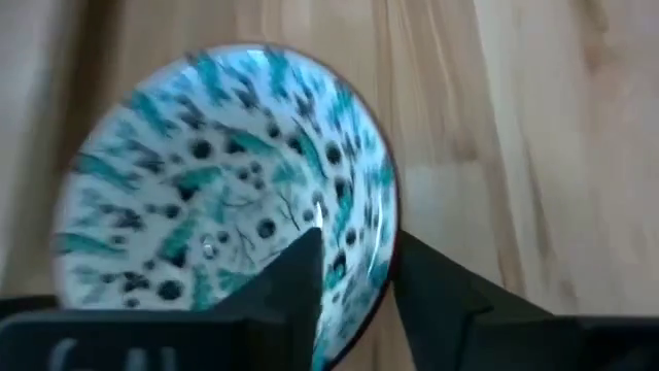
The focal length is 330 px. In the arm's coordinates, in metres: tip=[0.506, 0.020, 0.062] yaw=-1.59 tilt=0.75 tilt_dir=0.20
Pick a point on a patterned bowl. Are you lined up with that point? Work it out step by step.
Patterned bowl: at (222, 192)
Where the gripper would land if lowered straight down: (362, 246)
Offset right in the picture ≈ -0.058 m
Offset up in the picture ≈ 0.027 m
Picture right, in the arm's axes = (cos(yaw), sin(yaw)) = (cos(-1.59), sin(-1.59)) = (-0.019, -1.000)
Picture up, in the arm's axes = (-sin(yaw), cos(yaw)) = (1.000, -0.019)
Move = offset right * picture right + offset up * picture up = -0.058 * (-0.019, -1.000) + 0.027 * (1.000, -0.019) = (0.028, 0.057) m
Target = tip + move = (0.506, 0.020) + (0.028, 0.057) = (0.534, 0.077) m
Length of the move = sqrt(0.028^2 + 0.057^2) = 0.064 m
Lined up (within 0.02 m)? 0.064 >= 0.02, so no
